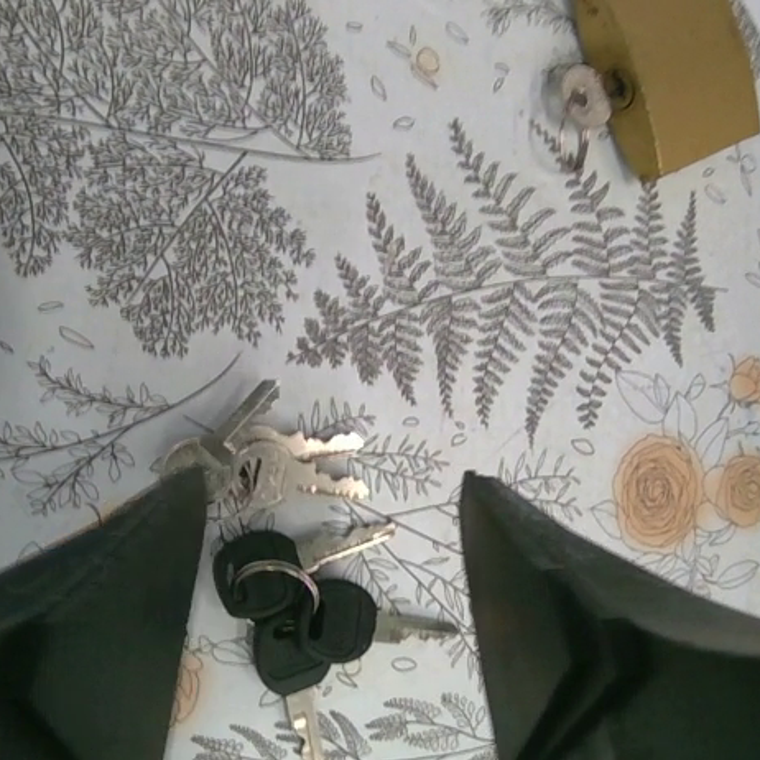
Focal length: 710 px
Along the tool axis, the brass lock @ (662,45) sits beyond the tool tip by 14.6 cm.
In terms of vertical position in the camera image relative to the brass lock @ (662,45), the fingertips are further down.
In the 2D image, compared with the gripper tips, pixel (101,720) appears lower.
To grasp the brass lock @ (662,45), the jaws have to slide right.
